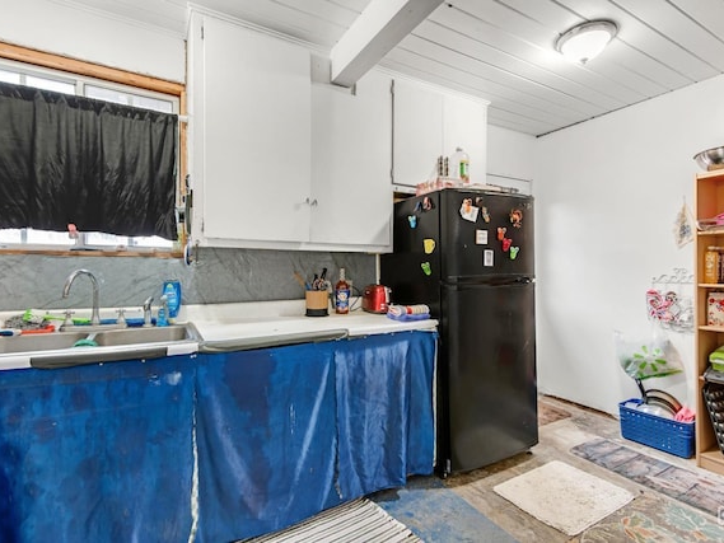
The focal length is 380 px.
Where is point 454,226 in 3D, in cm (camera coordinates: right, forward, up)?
(52, 213, 25)

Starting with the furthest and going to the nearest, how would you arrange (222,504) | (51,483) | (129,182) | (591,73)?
(591,73) > (129,182) > (222,504) > (51,483)

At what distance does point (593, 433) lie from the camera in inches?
113

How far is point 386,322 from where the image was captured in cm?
211

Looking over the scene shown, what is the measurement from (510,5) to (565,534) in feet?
8.40

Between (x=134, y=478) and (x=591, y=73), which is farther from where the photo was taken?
(x=591, y=73)

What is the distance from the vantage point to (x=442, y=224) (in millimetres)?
2155

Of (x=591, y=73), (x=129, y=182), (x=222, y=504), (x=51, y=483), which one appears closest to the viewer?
(x=51, y=483)

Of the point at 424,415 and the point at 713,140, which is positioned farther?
the point at 713,140

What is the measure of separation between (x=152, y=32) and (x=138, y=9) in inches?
6.1

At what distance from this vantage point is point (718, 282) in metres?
2.42

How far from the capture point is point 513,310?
2353 mm

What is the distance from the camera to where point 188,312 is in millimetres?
2118

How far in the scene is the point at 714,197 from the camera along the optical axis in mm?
2534

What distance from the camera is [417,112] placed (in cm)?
259

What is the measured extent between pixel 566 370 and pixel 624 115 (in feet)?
7.45

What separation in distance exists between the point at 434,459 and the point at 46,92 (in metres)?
2.76

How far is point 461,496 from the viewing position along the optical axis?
2046 millimetres

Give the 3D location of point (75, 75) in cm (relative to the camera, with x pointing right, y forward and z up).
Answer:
(-149, 195, 102)

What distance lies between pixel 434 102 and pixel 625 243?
1956mm

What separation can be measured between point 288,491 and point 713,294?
9.34 feet

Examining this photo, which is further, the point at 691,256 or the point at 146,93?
the point at 691,256

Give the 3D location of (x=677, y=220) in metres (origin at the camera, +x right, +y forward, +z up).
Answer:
(2.32, 2.78, 0.37)
